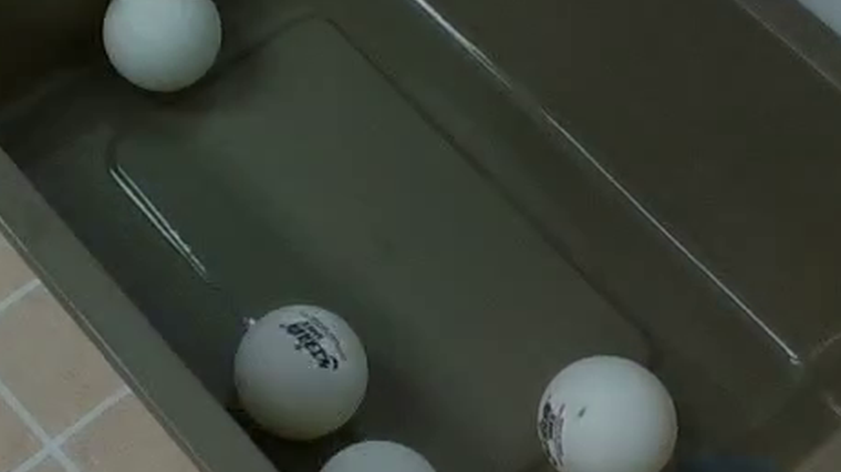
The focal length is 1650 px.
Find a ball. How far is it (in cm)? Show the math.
Location: (608, 414)
Edges: (539, 424), (675, 424)
Apparent size = 675 - 539 = 136 px
True size: about 3.9 cm
Distance = focal length * true size / apparent size = 1650 * 3.9 / 136 = 47.3 cm
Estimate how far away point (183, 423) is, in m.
0.408
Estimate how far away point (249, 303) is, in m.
0.527
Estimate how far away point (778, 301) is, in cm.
52.7
